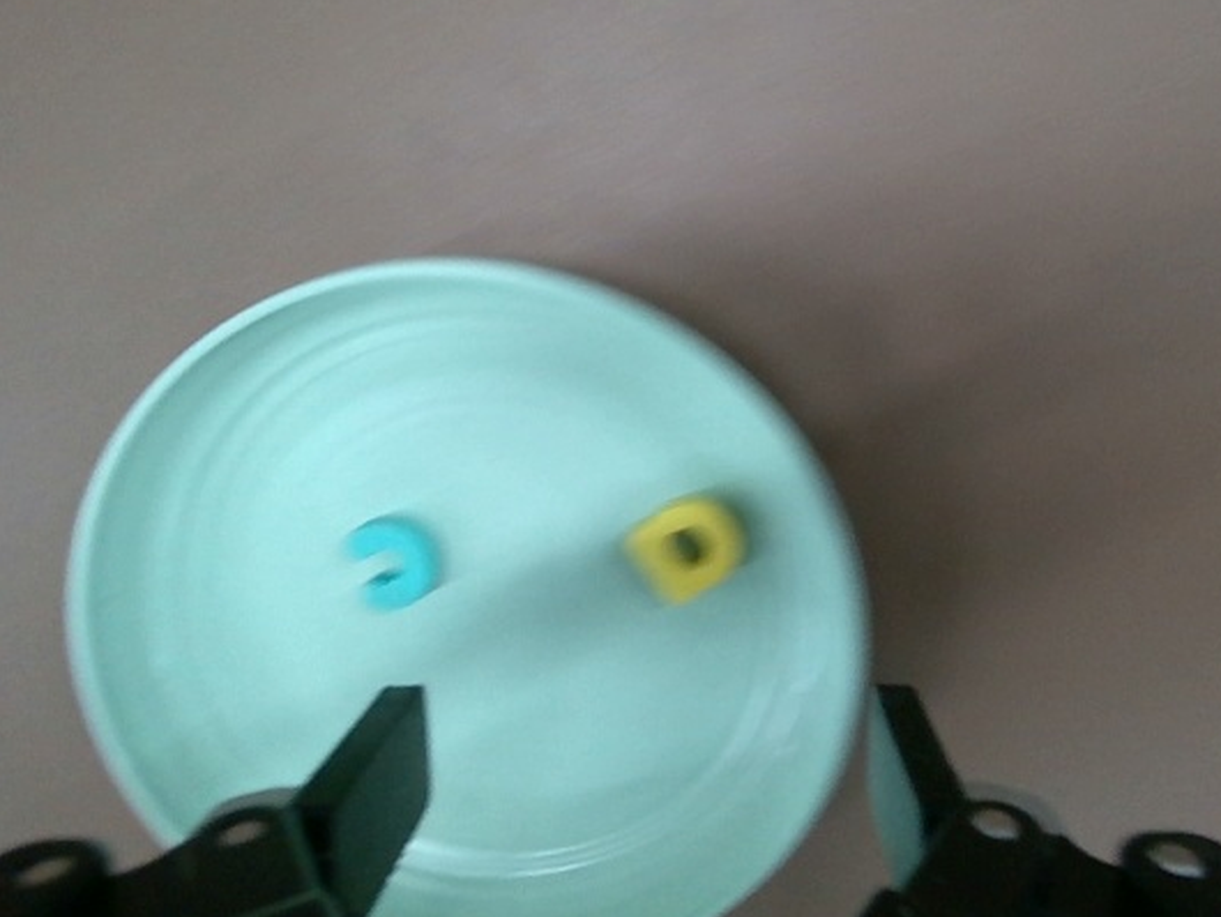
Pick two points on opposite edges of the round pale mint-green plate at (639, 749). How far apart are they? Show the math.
Physical size ≈ 19.2 cm
Edge pixels: (70, 590), (860, 590)
Size in pixels = 860 − 70 = 790 px
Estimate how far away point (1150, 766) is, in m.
0.254
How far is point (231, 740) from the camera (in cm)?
23.6
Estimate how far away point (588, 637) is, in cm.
24.0
